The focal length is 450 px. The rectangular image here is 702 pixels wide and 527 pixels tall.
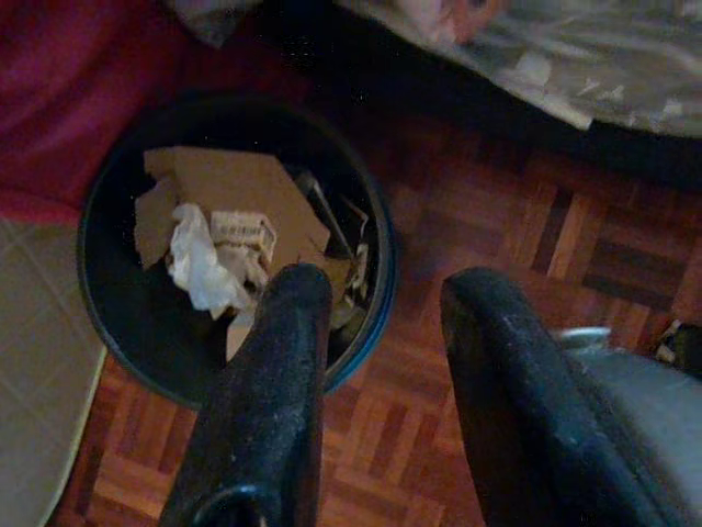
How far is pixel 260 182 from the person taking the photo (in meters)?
0.498

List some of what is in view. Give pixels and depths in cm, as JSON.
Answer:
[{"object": "paper-filled black bin", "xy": [122, 298], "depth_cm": 45.7}]

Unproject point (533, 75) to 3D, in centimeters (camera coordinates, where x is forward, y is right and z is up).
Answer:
(41.4, 17.5, 17.6)

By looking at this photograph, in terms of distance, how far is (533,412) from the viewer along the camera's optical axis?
0.058m

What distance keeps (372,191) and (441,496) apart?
550mm

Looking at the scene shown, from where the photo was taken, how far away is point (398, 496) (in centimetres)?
71.6

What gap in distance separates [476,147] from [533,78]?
259 mm

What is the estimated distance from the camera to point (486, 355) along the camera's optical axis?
0.073m

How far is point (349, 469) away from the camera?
0.728 metres

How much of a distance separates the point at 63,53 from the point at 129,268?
0.222 meters

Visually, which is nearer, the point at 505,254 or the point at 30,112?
the point at 30,112

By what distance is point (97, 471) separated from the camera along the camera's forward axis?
2.517 feet

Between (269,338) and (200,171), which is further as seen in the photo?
(200,171)

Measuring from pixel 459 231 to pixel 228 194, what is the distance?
0.354 m

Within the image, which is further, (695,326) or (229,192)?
(695,326)

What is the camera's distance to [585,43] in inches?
14.00

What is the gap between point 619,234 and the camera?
2.135ft

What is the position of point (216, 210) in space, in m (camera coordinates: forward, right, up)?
(0.521, -0.154, 0.061)
